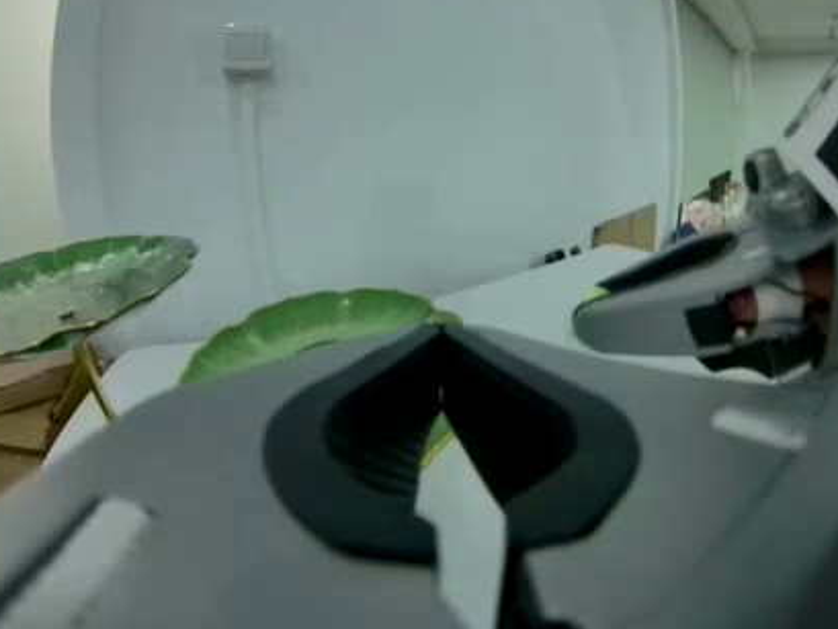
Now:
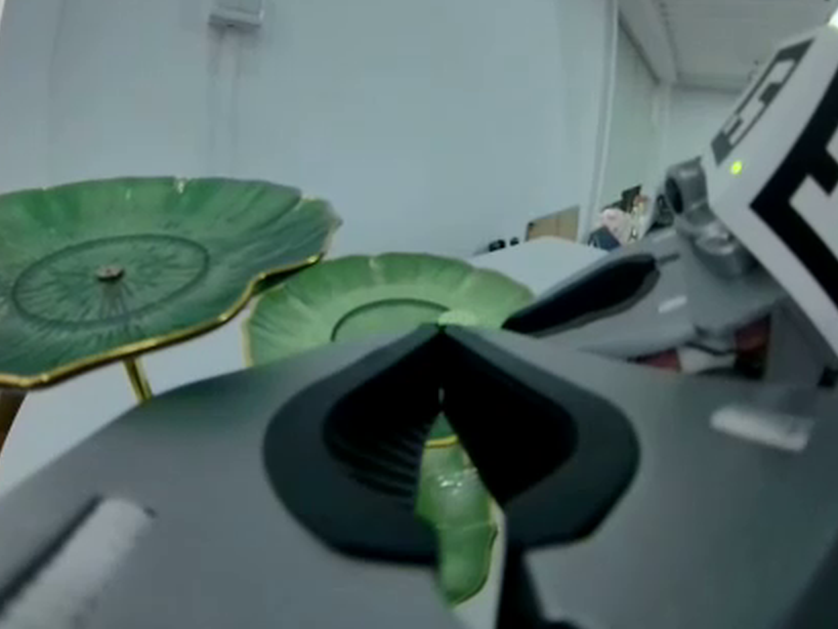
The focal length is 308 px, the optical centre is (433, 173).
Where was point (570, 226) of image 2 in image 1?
[646, 227]
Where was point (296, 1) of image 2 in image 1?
[303, 40]
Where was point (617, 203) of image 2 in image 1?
[705, 194]
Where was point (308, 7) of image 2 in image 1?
[316, 43]
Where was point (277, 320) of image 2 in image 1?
[230, 355]
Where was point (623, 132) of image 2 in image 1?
[703, 113]
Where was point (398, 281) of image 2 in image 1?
[365, 321]
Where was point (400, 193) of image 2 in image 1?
[437, 212]
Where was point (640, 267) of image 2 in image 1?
moved
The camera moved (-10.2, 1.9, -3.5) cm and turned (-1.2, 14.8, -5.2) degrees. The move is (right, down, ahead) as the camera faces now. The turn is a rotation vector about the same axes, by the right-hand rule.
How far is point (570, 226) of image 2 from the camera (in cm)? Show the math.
In image 1: (646, 227)
Lens distortion: too large to triangulate
Depth by eye ≈ 157.9 cm
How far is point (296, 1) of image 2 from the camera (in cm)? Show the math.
In image 1: (303, 40)
Lens distortion: too large to triangulate
Depth by eye ≈ 48.6 cm
